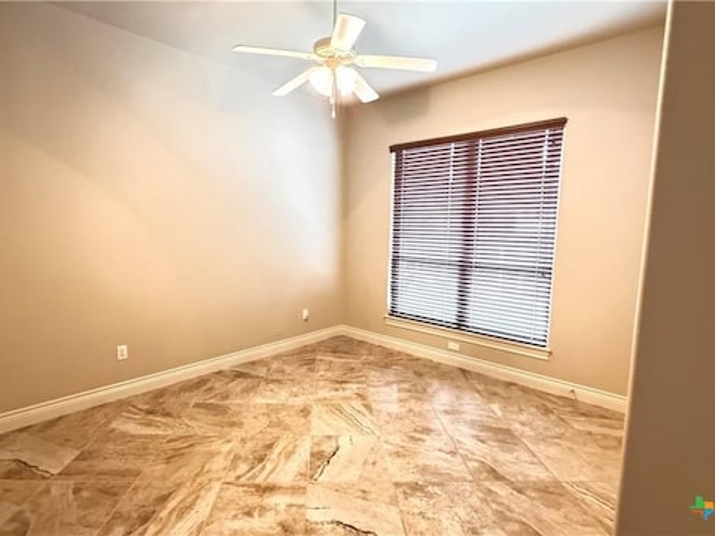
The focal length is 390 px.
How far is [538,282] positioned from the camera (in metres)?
3.54

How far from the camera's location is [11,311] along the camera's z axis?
7.87ft

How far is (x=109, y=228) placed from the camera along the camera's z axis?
111 inches

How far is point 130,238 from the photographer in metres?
2.93

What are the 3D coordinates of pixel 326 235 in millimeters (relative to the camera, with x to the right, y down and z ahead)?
(-378, -380, 4563)

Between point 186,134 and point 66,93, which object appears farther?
point 186,134

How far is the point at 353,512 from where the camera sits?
1.91m

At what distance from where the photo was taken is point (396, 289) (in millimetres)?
4485

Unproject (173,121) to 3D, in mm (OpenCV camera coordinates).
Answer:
(-1543, -1225, 3115)

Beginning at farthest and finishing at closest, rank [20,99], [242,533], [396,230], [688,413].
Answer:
[396,230] → [20,99] → [242,533] → [688,413]

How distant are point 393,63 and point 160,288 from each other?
8.16 feet

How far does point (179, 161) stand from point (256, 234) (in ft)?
3.27

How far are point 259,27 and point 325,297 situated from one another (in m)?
2.84

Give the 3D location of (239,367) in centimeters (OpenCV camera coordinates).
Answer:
(-118, 98, 373)

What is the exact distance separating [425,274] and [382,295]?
0.62 meters

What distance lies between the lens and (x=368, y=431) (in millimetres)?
2690

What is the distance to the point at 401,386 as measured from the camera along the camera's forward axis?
137 inches

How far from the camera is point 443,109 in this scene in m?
3.92

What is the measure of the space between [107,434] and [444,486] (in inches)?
85.5

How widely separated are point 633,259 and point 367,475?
2537mm

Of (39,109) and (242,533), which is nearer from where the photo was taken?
(242,533)

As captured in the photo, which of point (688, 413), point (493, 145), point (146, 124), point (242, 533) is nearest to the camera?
point (688, 413)

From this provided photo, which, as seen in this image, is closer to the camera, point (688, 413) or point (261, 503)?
point (688, 413)
